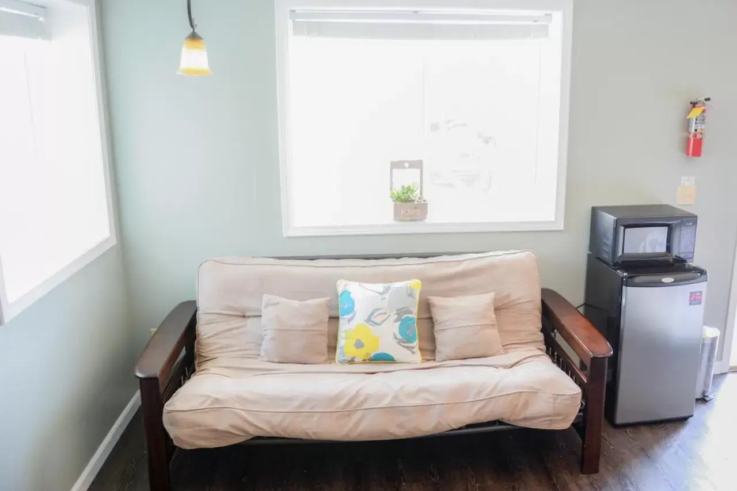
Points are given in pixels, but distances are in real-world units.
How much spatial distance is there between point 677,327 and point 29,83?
120 inches

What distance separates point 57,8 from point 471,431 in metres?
2.54

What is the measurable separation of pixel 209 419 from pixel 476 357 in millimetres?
1211

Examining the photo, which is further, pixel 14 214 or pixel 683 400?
pixel 683 400

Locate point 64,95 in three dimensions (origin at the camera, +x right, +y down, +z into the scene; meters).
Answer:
(-1.33, -0.66, 2.66)

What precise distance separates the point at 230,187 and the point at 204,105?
426mm

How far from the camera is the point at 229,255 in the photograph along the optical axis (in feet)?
10.4

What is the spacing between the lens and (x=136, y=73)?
298cm

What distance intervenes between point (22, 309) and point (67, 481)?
78cm

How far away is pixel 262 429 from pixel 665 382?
1954mm

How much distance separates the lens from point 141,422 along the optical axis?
3.13 metres

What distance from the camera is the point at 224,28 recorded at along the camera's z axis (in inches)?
117

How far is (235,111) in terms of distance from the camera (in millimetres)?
3064

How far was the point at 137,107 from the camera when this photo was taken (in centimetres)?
302

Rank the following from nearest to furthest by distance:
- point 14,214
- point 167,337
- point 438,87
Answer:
point 14,214 < point 167,337 < point 438,87

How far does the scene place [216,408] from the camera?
2.40 m

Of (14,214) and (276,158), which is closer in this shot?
(14,214)

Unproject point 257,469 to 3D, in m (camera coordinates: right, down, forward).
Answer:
(-0.49, 0.99, 2.69)

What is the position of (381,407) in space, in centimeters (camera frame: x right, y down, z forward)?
(5, 65, 243)

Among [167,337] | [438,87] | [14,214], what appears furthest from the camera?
[438,87]

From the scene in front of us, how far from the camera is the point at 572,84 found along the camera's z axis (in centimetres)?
317

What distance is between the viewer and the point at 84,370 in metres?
2.62
